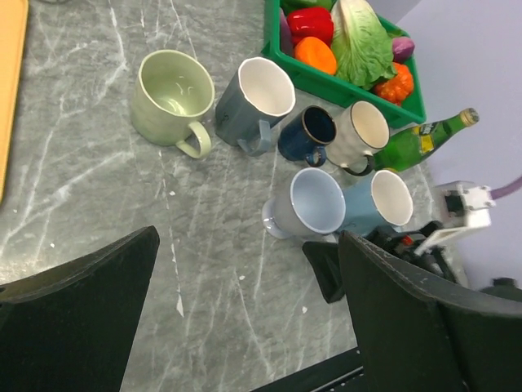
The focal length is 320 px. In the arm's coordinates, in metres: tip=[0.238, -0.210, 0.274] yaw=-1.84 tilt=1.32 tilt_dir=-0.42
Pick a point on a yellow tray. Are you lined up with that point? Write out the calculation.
Yellow tray: at (15, 52)
Going straight down, the gripper lands at: (137, 289)
Error right in the image: about -0.178 m
Error up in the image: about 0.251 m
Image right, in the arm's axes = (cos(yaw), sin(yaw)) = (cos(-1.84), sin(-1.84)) = (-0.266, -0.964)
Image up, in the arm's axes = (-sin(yaw), cos(yaw)) = (0.964, -0.266)
Move = error right * image right + error up * image up = -0.178 * (-0.266, -0.964) + 0.251 * (0.964, -0.266) = (0.289, 0.105) m
Goal = tip + move = (0.238, -0.210) + (0.289, 0.105) = (0.527, -0.105) m
Length of the move = sqrt(0.289^2 + 0.105^2) = 0.307 m
Lined up (within 0.02 m)? 0.307 >= 0.02, so no
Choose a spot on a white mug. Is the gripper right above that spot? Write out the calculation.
White mug: at (363, 131)
Going straight down, the gripper lands at: (137, 289)
Error right in the image: about 0.288 m
Error up in the image: about 0.257 m
Image right, in the arm's axes = (cos(yaw), sin(yaw)) = (cos(-1.84), sin(-1.84)) = (-0.266, -0.964)
Image up, in the arm's axes = (-sin(yaw), cos(yaw)) = (0.964, -0.266)
Move = error right * image right + error up * image up = 0.288 * (-0.266, -0.964) + 0.257 * (0.964, -0.266) = (0.171, -0.346) m
Goal = tip + move = (0.238, -0.210) + (0.171, -0.346) = (0.409, -0.556) m
Length of the move = sqrt(0.171^2 + (-0.346)^2) = 0.386 m
Lined up (within 0.02 m)? 0.386 >= 0.02, so no
